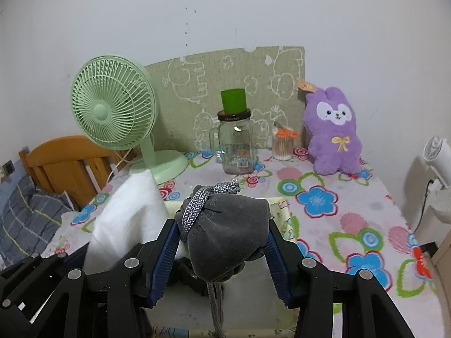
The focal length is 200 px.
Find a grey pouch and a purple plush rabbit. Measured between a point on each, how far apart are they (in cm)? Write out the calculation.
Grey pouch: at (229, 231), depth ≈ 9.9 cm
Purple plush rabbit: at (335, 146), depth ≈ 37.4 cm
Offset across the image ≈ 25.8 cm
Depth offset = 37.4 - 9.9 = 27.5 cm
Straight-line distance = √(offset across the image² + depth offset²) = √(25.8² + 27.5²) = 37.7 cm
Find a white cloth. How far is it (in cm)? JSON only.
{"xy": [134, 217], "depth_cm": 12.6}
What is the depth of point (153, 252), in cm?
8.3
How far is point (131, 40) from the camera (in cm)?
44.5
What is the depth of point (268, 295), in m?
0.202
